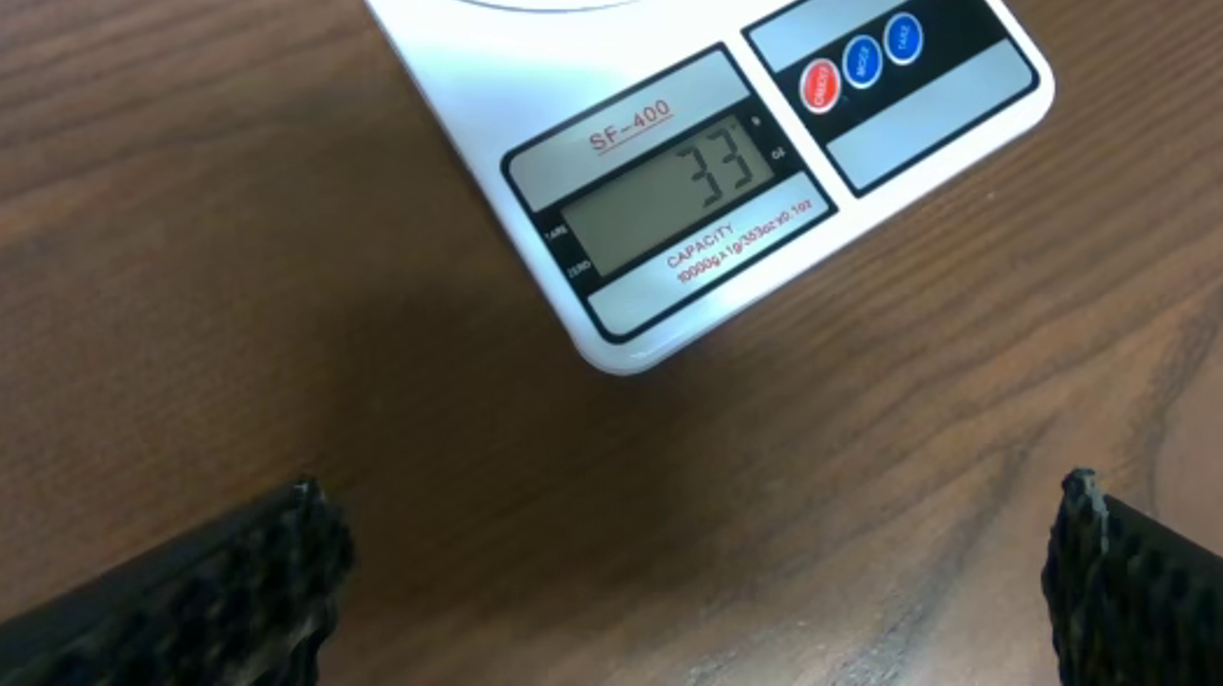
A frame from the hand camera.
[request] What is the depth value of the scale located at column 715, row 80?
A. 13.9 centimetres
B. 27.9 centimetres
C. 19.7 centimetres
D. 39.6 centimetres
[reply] C
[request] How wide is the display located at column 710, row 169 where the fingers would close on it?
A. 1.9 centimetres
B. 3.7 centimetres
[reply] A
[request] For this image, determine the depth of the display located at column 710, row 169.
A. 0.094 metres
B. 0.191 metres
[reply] B
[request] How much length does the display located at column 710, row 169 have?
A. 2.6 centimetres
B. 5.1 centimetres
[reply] B
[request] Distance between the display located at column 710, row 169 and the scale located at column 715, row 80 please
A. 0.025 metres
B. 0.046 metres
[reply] A
